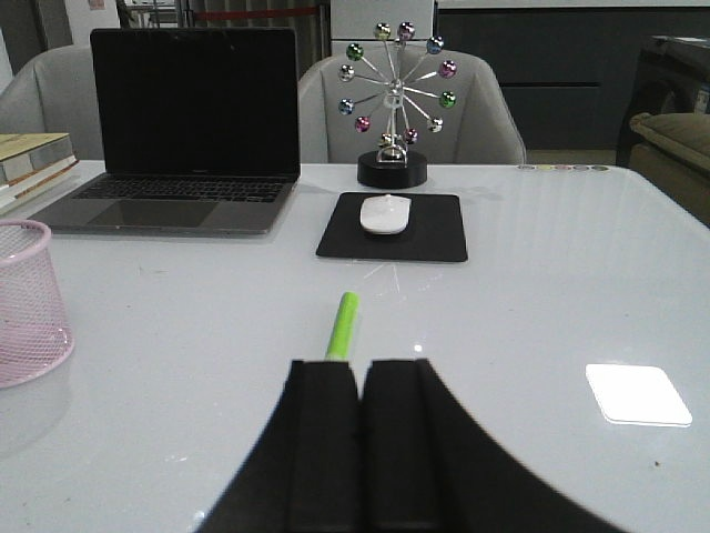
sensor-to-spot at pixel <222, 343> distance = 0.45 metres
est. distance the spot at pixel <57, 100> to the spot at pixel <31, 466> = 1.05 metres
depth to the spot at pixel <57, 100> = 1.18 metres
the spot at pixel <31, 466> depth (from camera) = 0.34 metres
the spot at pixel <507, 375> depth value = 0.41 metres
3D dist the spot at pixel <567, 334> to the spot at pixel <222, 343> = 0.28 metres
